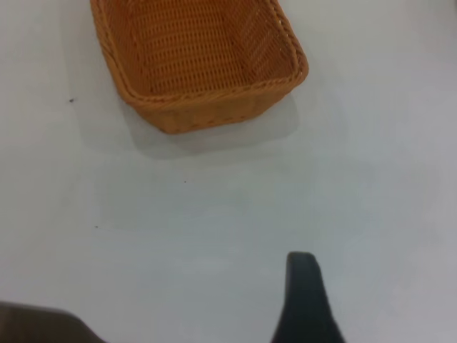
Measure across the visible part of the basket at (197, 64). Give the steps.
Real size ≈ 20.0 cm
Edge pixels: (108, 66), (308, 66)
Size in pixels = 308 - 108 = 200 px
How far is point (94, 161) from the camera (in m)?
0.49
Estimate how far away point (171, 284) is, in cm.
42.4
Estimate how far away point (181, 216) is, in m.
0.46
